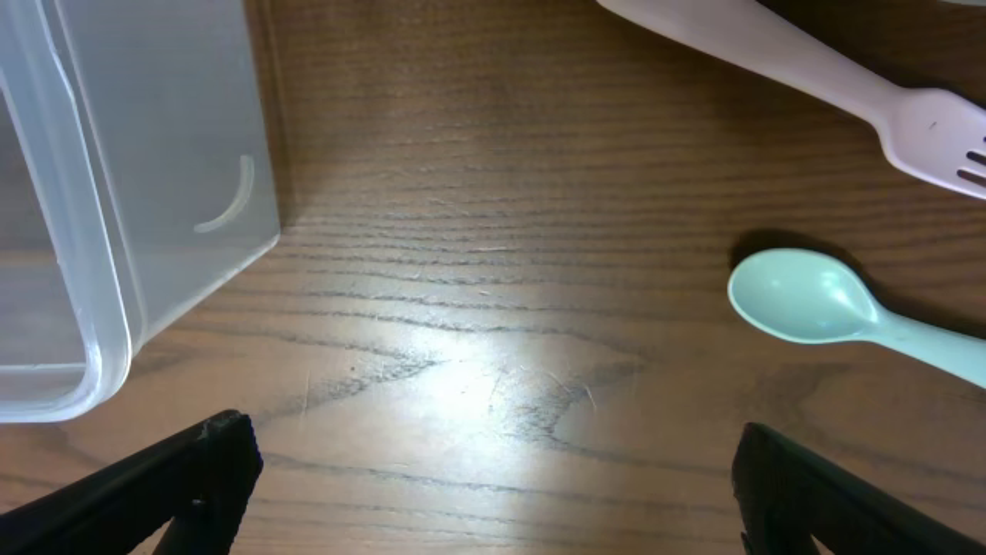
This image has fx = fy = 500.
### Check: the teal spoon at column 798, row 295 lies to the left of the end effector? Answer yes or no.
no

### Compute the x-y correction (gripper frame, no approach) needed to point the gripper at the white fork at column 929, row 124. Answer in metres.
right 0.139 metres, then up 0.050 metres

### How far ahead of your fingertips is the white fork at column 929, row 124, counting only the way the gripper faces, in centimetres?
9.1 centimetres

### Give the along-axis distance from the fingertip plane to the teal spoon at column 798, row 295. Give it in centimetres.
8.7 centimetres

